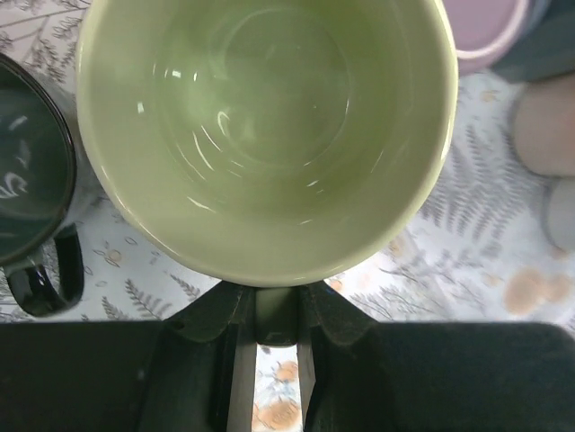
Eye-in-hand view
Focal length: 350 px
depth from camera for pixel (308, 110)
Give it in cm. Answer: 14.0 centimetres
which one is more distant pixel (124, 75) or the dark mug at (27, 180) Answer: the dark mug at (27, 180)
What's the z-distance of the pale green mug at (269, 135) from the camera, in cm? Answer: 14.1 centimetres
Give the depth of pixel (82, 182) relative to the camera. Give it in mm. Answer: 148 millimetres
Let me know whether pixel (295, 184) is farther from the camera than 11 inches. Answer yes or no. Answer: no
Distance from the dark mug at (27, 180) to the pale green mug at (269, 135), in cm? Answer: 16.2 centimetres
